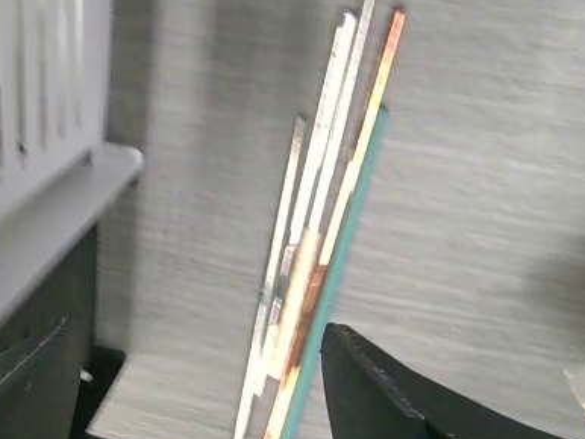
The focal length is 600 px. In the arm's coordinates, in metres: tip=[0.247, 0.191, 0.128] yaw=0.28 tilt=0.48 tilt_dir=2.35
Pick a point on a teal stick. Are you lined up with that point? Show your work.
Teal stick: at (335, 271)
Spot straight below the gripper: (267, 188)
Offset right in the image ≈ 0.032 m
Offset up in the image ≈ -0.036 m
Image right, in the arm's axes = (cos(yaw), sin(yaw)) = (cos(0.28), sin(0.28)) = (0.961, 0.276)
Image up, in the arm's axes = (-sin(yaw), cos(yaw)) = (-0.276, 0.961)
Move = offset right × image right + offset up × image up = 0.032 × (0.961, 0.276) + (-0.036) × (-0.276, 0.961) = (0.041, -0.026) m
New position = tip + move = (0.247, 0.191) + (0.041, -0.026) = (0.288, 0.165) m
Length of the move = √(0.041² + (-0.026)²) = 0.049 m
Lined up (within 0.02 m)? 0.049 ≥ 0.02, so no
